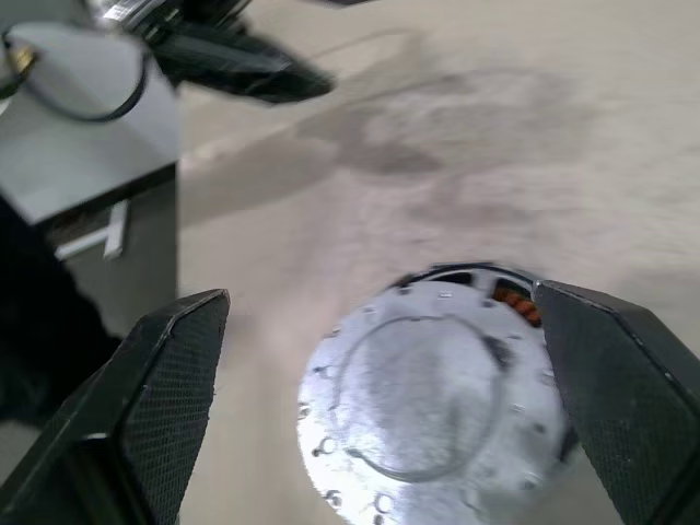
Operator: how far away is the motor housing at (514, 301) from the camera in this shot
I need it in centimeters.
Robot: 15.9 centimeters
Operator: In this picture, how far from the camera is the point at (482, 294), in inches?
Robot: 6.4 inches
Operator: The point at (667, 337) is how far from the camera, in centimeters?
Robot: 6.6 centimeters
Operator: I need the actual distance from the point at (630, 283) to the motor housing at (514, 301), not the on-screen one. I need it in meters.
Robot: 0.066 meters
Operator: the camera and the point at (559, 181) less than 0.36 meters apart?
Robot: yes
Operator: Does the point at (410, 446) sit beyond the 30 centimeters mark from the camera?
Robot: no
